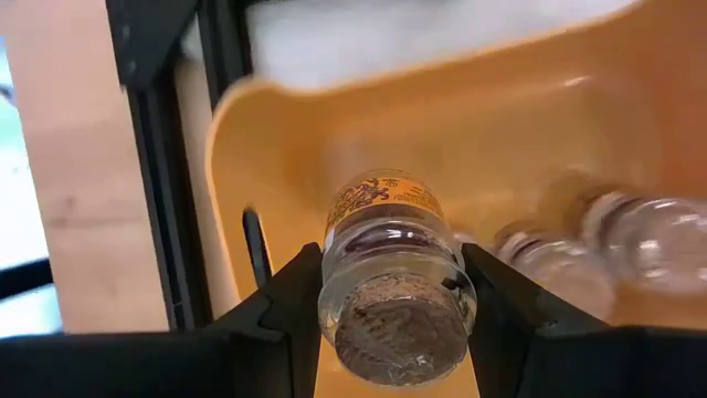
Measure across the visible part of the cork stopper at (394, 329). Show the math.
Physical span ≈ 2.6 cm
Endpoints: (338, 329), (465, 329)
Span in the image = 465 − 338 = 127 px
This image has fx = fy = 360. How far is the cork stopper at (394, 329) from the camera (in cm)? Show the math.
Depth = focal length × physical span ÷ span in the image = 360 × 2.6 ÷ 127 = 7.4 cm
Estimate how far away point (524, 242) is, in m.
0.168
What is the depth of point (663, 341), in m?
0.040
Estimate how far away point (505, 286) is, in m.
0.076
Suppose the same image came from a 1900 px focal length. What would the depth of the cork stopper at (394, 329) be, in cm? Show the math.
Depth = focal length × physical span ÷ span in the image = 1900 × 2.6 ÷ 127 = 38.9 cm
